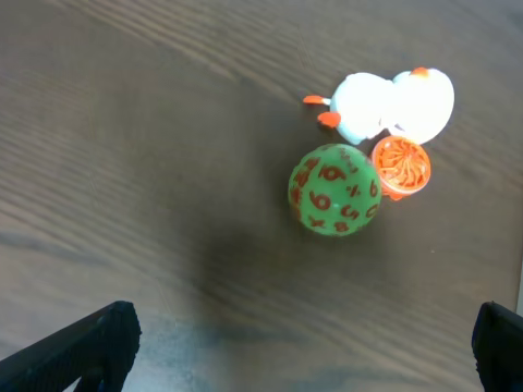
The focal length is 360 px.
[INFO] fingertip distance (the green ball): 139 mm
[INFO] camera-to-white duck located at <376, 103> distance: 276 mm
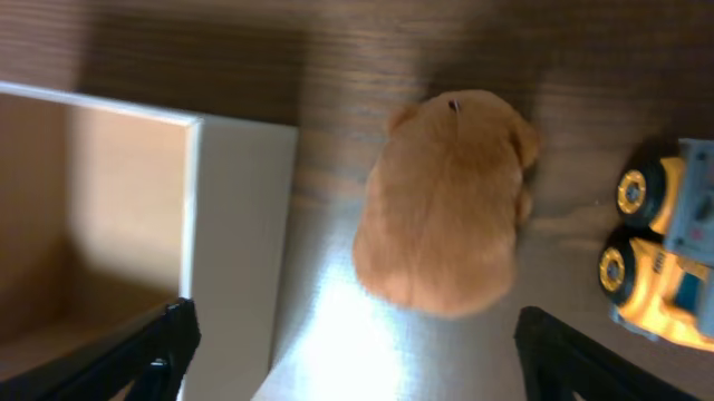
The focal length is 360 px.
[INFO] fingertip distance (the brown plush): 68 mm
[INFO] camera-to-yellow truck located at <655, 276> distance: 162 mm
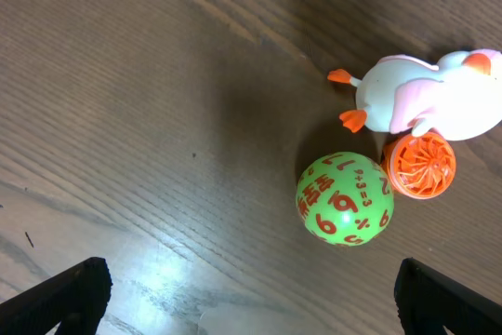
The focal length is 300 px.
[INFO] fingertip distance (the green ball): 111 mm
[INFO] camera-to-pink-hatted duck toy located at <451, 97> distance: 207 mm
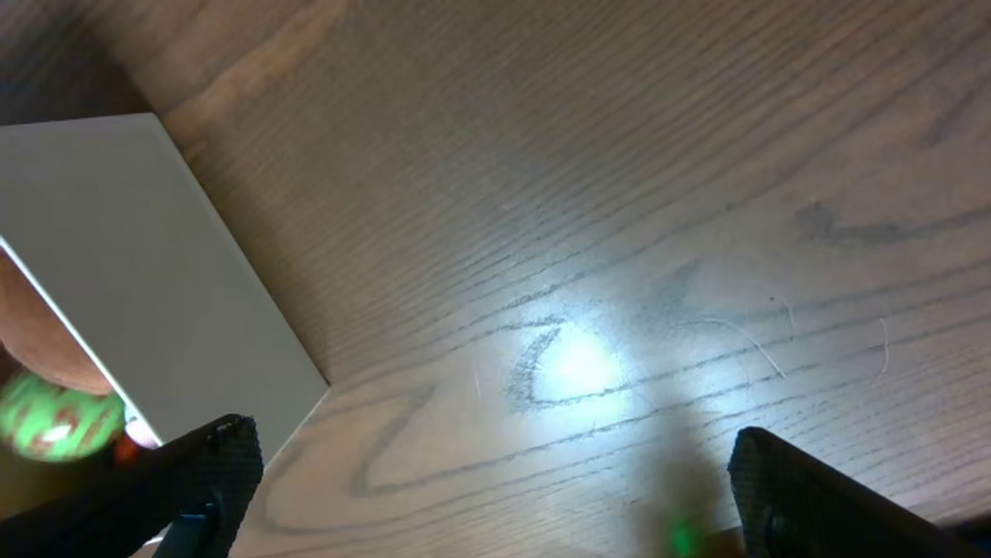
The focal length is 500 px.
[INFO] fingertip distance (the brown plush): 233 mm
